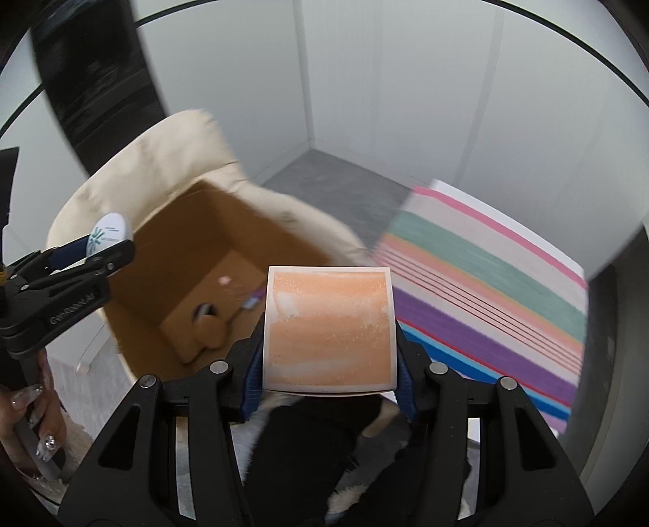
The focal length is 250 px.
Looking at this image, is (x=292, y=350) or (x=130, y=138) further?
(x=130, y=138)

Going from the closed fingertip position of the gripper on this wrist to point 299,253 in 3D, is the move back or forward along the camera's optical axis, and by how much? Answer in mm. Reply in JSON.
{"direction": "forward", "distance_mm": 214}

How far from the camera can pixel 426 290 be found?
444mm

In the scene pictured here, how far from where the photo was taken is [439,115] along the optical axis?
0.837 meters

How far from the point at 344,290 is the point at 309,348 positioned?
0.087 ft

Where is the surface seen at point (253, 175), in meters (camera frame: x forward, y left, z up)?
(1.235, 0.379, 0.423)

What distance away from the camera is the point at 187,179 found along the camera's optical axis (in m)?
0.501

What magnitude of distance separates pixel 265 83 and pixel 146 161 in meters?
0.800

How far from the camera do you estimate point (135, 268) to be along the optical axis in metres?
0.350

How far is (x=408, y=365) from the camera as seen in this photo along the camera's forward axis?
0.257ft

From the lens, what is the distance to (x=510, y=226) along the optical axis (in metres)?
0.520

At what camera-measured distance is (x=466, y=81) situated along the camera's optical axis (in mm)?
646

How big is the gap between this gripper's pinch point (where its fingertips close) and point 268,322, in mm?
44

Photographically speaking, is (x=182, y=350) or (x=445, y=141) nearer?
(x=182, y=350)

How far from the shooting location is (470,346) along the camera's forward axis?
377mm

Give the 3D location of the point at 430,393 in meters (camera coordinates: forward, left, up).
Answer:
(0.066, -0.034, -0.044)

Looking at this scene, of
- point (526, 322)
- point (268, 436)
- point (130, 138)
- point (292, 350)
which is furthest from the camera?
point (130, 138)

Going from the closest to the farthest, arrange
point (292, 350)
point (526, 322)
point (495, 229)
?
point (292, 350) → point (526, 322) → point (495, 229)

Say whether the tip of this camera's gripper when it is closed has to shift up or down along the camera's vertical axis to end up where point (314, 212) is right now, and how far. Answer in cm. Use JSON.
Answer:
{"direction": "up", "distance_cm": 12.0}

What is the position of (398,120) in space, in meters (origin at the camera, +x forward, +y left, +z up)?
(0.988, -0.332, 0.621)

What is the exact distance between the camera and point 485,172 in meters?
0.873

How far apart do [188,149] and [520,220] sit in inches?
50.43

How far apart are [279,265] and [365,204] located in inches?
33.70

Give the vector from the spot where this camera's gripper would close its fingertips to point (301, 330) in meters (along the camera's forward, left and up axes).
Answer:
(-0.038, 0.010, 0.008)

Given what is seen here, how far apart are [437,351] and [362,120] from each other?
112.0 cm

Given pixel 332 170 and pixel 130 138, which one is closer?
pixel 130 138

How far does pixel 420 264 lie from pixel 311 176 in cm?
100.8
